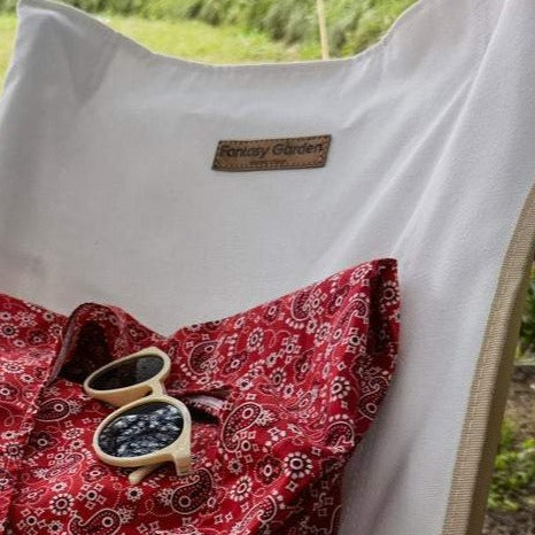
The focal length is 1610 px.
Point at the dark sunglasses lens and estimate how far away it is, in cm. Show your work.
Location: (142, 429)
Opposite edges: (100, 446), (181, 416)
Size in the image = sqrt((181 - 100)**2 + (446 - 416)**2) = 86 px
Real size ~ 7.7 cm
Distance from the camera = focal length * real size / size in the image = 1610 * 7.7 / 86 = 144.2 cm
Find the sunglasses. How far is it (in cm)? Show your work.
Location: (140, 416)
Opposite edges: (124, 356), (154, 468)
Size in the image = sqrt((154 - 124)**2 + (468 - 356)**2) = 116 px
Real size ~ 10.4 cm
Distance from the camera = focal length * real size / size in the image = 1610 * 10.4 / 116 = 144.3 cm
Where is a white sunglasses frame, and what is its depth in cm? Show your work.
Location: (132, 402)
Opposite edges: (122, 357), (159, 466)
Size in the image = sqrt((159 - 122)**2 + (466 - 357)**2) = 115 px
Real size ~ 10.0 cm
Distance from the camera = focal length * real size / size in the image = 1610 * 10.0 / 115 = 140.0 cm
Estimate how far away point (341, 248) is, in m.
1.572
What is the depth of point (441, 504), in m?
1.332
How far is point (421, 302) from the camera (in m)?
1.418
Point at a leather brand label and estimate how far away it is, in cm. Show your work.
Location: (271, 154)
Opposite edges: (214, 156), (328, 150)
Size in the image = sqrt((328 - 214)**2 + (156 - 150)**2) = 114 px
Real size ~ 12.0 cm
Distance from the camera = focal length * real size / size in the image = 1610 * 12.0 / 114 = 169.5 cm
